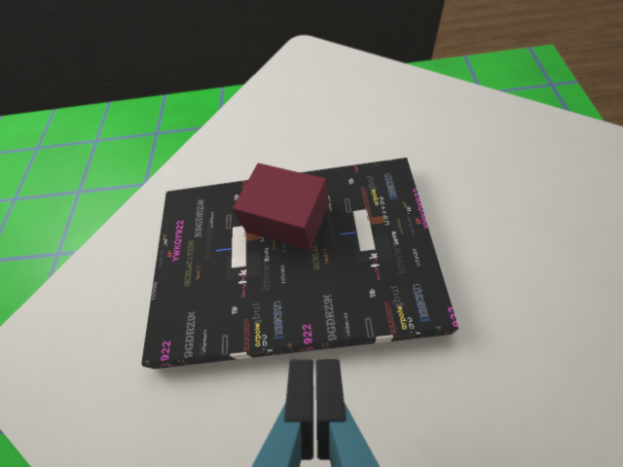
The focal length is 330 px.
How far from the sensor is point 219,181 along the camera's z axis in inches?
10.46

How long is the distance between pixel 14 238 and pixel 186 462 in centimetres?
22.2

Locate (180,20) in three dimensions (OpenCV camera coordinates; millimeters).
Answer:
(-223, -363, 571)

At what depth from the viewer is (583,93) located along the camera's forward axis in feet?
0.896

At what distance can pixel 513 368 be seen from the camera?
0.597 ft

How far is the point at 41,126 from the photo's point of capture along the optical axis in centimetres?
32.4

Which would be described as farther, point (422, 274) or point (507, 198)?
point (507, 198)

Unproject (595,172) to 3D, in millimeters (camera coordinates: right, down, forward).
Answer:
(199, -43, 234)

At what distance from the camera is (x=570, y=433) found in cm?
16.6

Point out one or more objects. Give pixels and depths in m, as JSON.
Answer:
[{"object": "book", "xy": [291, 287], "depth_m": 0.202}, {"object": "block", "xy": [282, 205], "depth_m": 0.195}]

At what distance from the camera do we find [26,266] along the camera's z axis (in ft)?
0.819

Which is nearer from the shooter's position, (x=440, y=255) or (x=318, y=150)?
(x=440, y=255)

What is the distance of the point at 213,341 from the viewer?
0.191 meters

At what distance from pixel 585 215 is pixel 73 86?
84.1 centimetres

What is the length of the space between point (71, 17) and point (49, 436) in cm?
65.0

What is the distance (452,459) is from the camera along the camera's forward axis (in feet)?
0.544

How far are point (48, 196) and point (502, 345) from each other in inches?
13.94

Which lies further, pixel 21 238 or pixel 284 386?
pixel 21 238
